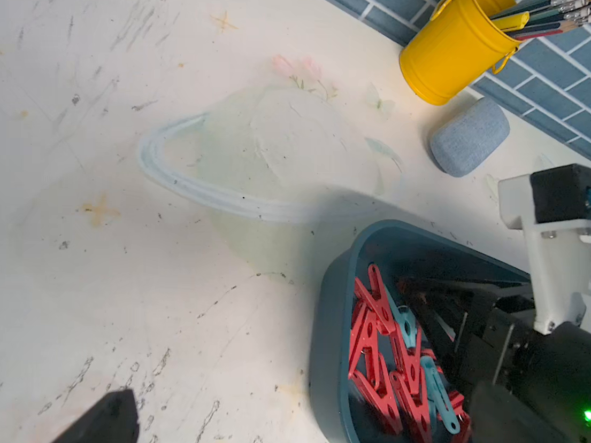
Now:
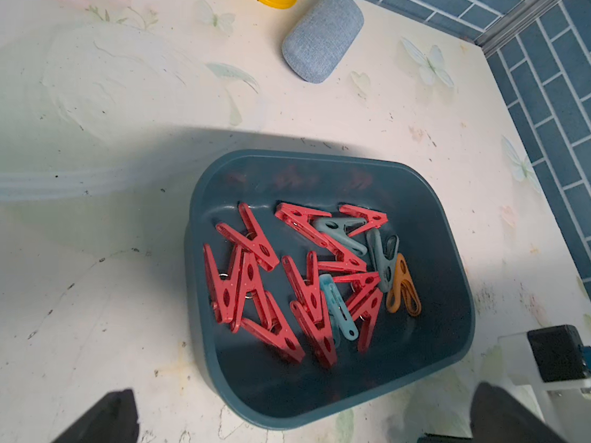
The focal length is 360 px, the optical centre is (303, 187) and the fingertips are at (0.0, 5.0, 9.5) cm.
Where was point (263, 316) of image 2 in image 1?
[372, 374]
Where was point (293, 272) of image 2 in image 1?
[398, 343]
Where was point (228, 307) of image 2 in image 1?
[348, 355]
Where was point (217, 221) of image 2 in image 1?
[355, 275]
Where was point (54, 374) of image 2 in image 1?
[207, 354]
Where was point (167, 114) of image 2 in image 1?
[328, 171]
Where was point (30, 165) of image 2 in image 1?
[229, 184]
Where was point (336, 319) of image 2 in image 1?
[437, 406]
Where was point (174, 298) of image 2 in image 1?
[302, 328]
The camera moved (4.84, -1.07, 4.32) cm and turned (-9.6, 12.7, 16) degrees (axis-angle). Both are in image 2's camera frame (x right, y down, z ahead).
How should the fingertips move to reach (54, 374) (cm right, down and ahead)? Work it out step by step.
Match in image 1: (207, 354)
Lens distortion: small
Corrected for the turn = (207, 354) rotated by (9.6, -12.7, -16) degrees = (169, 325)
Disparity in x = 169 − 54 = 115 px
Pixels from centre = 169 − 303 = -134 px
Depth = (focal length × move right − pixels from centre × move ahead) ÷ disparity = (360 × 4.84 − (-134) × 4.32) ÷ 115 = (1742.4 − (-578.88)) ÷ 115 = 2321.28 ÷ 115 = 20.2 cm
Right of the camera ≈ -14.0 cm
Down from the camera ≈ 9.8 cm
Offset = (right, down, depth) − fingertips = (-14.0, 9.8, 20.2) − (0.0, 5.0, 9.5) = (-14.0, 4.8, 10.7) cm
Between the fingers? no
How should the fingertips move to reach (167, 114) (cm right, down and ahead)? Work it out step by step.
Match in image 1: (328, 171)
Lens distortion: small
Corrected for the turn = (328, 171) rotated by (9.6, -12.7, -16) degrees = (234, 114)
Disparity in x = 234 − 167 = 67 px
Pixels from centre = 234 − 303 = -69 px
Depth = (focal length × move right − pixels from centre × move ahead) ÷ disparity = (360 × 4.84 − (-69) × 4.32) ÷ 67 = (1742.4 − (-298.08)) ÷ 67 = 2040.48 ÷ 67 = 30.5 cm
Right of the camera ≈ -11.5 cm
Down from the camera ≈ -5.8 cm
Offset = (right, down, depth) − fingertips = (-11.5, -5.8, 30.5) − (0.0, 5.0, 9.5) = (-11.5, -10.8, 21.0) cm
Between the fingers? no
